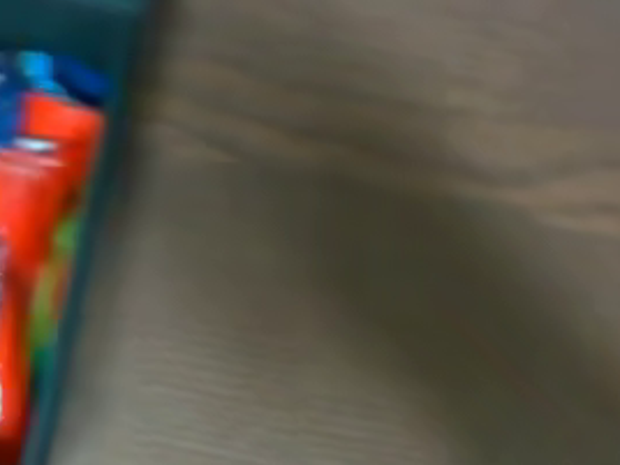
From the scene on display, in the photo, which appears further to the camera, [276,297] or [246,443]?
[276,297]

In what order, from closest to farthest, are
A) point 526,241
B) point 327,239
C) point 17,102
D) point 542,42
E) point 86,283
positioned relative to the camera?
point 17,102 → point 86,283 → point 327,239 → point 526,241 → point 542,42

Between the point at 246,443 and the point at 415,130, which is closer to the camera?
the point at 246,443

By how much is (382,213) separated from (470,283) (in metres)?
0.05

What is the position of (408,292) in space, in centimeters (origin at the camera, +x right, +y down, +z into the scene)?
(4.4, 2.9, 37.1)

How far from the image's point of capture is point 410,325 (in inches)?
14.41

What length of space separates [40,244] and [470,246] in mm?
211

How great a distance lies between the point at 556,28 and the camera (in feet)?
1.46

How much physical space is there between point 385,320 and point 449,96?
125 mm

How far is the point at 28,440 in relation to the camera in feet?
0.77

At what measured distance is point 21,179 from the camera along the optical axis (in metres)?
0.27

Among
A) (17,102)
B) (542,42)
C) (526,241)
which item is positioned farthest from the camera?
(542,42)

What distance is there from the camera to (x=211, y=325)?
337 mm

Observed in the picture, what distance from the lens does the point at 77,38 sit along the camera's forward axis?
292 millimetres

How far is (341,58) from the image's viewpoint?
400 millimetres

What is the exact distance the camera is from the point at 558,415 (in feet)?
1.23

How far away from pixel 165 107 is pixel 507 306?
0.622 ft

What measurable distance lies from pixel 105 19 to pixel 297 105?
0.410 ft

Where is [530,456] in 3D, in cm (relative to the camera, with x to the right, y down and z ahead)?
(9.8, 10.3, 36.4)

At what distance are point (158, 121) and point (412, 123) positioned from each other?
129 millimetres

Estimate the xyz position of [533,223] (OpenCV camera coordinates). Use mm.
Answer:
(106, -4, 403)

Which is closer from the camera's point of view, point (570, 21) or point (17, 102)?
point (17, 102)

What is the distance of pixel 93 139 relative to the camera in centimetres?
29.1
